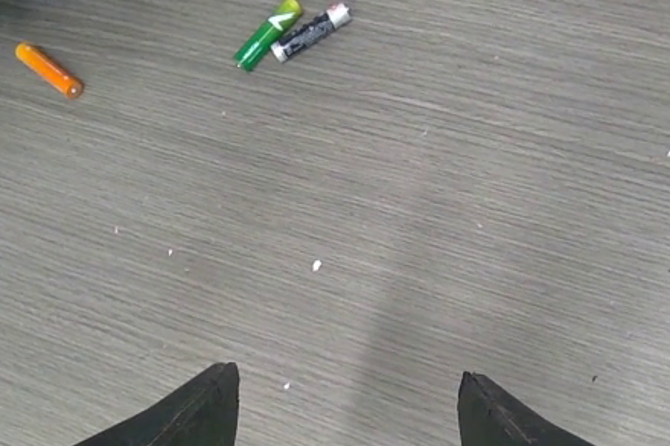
I need to move sideways to line up with the orange battery @ [31, 55], and the move is 18 cm left.
Right now, the green battery @ [282, 20] is 22 cm from the gripper tips.
Only counting the approach direction, the orange battery @ [31, 55] is forward of the fingertip plane by 23 cm.
